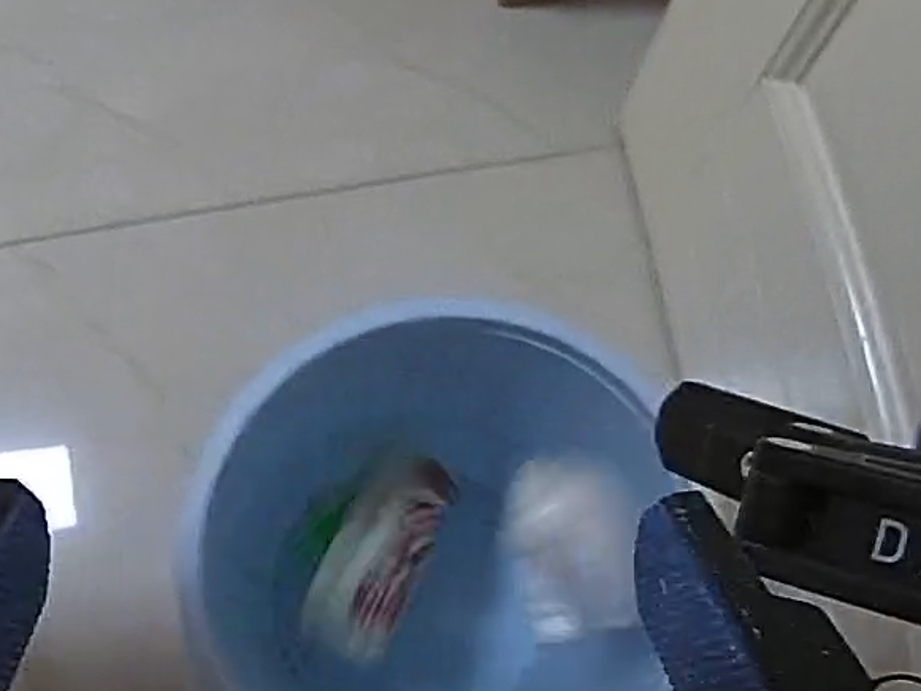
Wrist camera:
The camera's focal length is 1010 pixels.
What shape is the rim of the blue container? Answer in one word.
Round

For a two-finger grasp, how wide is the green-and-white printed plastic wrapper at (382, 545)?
Approx. 8.4 centimetres.

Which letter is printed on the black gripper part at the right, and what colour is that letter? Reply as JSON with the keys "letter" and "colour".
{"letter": "D", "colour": "white"}

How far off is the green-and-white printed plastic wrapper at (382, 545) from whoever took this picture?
Approx. 62.2 centimetres.

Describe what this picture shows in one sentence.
A gripper with blue-tipped fingers is held above a blue bin with a few pieces of what looks like rubbish in it, standing on a pale tiled floor beside a white panelled surface.

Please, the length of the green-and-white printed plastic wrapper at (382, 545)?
Approx. 13.4 centimetres.

